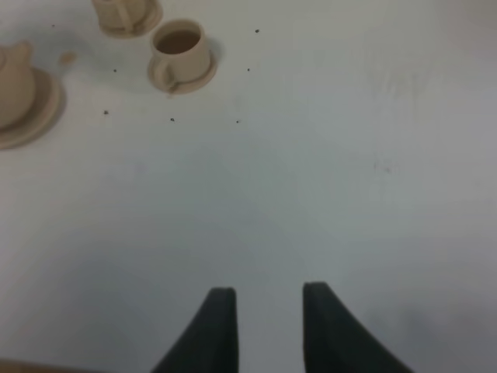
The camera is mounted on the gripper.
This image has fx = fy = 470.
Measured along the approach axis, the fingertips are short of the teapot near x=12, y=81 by thirty-six centimetres.
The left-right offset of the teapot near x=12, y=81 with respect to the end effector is twenty-two centimetres left.
